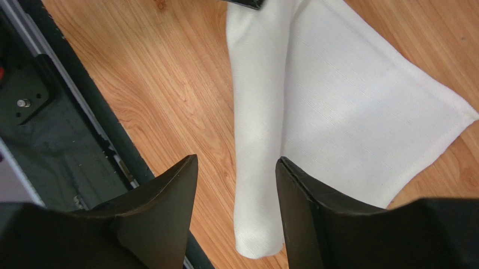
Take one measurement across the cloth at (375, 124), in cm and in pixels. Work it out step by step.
True span ≈ 20.2 cm
Edge pixels: (235, 130), (473, 121)
Span in the image = √((473 - 235)² + (130 - 121)²) = 238 px
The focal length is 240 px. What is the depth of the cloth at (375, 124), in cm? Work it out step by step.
Depth = focal length × true span / span in the image = 240 × 20.2 / 238 = 20.4 cm
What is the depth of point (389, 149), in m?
0.218
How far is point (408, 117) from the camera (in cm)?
21.1
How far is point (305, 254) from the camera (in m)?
0.084
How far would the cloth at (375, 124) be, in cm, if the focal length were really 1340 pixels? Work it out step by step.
Depth = focal length × true span / span in the image = 1340 × 20.2 / 238 = 113.7 cm
